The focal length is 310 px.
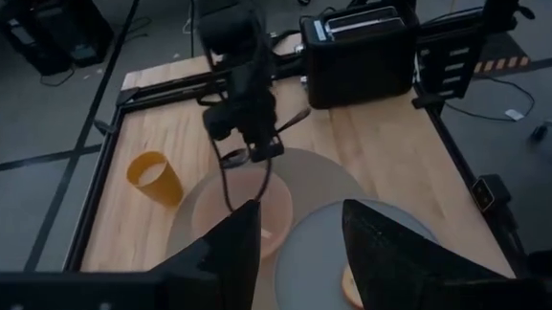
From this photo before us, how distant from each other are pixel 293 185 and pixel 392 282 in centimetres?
53.5

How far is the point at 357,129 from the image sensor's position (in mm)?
660

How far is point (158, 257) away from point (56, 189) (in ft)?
6.115

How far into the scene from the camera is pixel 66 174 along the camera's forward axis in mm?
2061

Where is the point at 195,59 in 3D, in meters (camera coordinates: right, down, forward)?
(-0.241, -0.285, 0.936)

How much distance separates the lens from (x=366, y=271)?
8.3 cm

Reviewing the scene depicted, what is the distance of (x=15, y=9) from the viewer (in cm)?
260.9

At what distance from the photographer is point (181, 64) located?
0.933 metres

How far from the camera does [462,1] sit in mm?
2275

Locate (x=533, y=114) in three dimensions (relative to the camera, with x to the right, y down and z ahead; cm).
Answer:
(136.5, -21.6, 161.9)

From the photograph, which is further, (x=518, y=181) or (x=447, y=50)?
(x=518, y=181)

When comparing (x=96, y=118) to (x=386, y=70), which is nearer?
(x=386, y=70)

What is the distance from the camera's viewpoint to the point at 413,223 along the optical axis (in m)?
0.503

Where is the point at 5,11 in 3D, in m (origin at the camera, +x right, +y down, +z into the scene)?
(-2.269, -1.206, 2.627)

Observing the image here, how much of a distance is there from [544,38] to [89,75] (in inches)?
137.93

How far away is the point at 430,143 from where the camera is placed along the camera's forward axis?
1.981 ft

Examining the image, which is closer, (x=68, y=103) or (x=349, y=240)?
(x=349, y=240)

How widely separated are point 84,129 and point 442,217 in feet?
8.271

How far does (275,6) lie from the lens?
2.869m

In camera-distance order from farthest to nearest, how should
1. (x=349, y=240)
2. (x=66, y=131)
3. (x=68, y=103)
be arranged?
1. (x=68, y=103)
2. (x=66, y=131)
3. (x=349, y=240)

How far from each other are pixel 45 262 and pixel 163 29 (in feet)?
7.623

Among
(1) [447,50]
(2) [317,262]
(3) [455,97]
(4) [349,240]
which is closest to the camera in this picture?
(4) [349,240]

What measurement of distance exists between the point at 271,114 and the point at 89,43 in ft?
10.046
